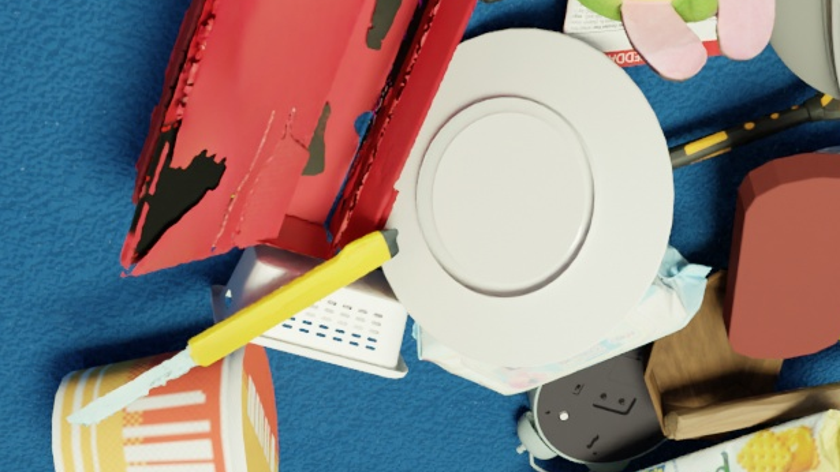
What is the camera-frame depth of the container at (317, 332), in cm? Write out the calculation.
Edges: (213, 287), (405, 334)
Physical size across the view: about 13.1 cm
Size in pixels = sqrt((405 - 213)^2 + (334 - 287)^2) = 198 px
Focal length: about 1250 px
Depth = focal length * physical size / size in pixels = 1250 * 13.1 / 198 = 82.7 cm
